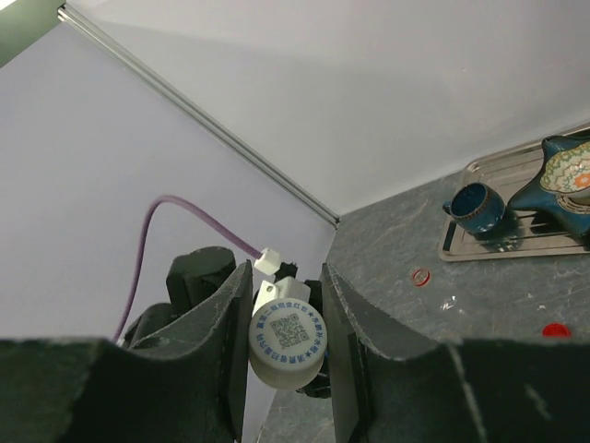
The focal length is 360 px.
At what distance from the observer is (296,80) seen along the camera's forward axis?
2.720 ft

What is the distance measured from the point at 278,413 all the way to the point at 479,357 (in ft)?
3.00

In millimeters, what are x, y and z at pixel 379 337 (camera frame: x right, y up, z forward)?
(18, -25, 77)

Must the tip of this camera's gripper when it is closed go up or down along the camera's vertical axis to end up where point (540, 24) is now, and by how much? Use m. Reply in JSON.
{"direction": "up", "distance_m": 0.332}

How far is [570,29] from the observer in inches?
21.74

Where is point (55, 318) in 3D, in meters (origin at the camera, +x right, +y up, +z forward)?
(-0.497, -0.202, 0.746)

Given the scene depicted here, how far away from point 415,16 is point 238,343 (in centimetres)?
69.9

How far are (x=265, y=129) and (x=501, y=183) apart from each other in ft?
1.97

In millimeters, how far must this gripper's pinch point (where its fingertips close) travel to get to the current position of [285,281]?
157

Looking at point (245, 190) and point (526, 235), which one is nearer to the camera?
point (526, 235)

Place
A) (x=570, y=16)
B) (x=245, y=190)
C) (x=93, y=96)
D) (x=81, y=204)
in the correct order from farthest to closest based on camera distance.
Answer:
1. (x=245, y=190)
2. (x=93, y=96)
3. (x=81, y=204)
4. (x=570, y=16)

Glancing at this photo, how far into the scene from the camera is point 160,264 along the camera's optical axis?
2.915ft

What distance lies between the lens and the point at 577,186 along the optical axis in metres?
0.53

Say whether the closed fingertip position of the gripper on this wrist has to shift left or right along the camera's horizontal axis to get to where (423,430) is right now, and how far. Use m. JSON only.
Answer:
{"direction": "right", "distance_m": 0.016}

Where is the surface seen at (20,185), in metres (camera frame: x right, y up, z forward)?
(-0.587, 0.080, 0.767)

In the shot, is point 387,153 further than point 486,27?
Yes

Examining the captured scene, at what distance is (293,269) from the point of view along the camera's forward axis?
1.050 feet

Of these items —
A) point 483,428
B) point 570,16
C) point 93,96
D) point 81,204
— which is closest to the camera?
point 483,428

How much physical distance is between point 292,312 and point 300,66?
30.41 inches

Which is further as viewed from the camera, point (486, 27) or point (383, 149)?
point (383, 149)

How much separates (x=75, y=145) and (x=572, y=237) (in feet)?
3.28

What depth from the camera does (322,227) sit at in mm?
1198

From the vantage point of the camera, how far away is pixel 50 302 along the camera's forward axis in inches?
29.44

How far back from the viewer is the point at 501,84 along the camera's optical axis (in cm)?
65.7

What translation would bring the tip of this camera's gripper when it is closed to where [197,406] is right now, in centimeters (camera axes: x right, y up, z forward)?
(-1.3, -0.8, -9.4)

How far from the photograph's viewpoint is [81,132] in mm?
859

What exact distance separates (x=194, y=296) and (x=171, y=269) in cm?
3.7
